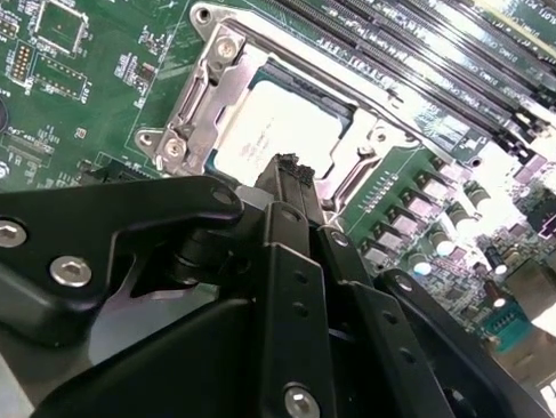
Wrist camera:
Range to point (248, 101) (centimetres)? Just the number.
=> 17.1
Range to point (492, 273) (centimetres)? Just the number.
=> 22.8
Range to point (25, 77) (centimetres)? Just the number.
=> 17.3
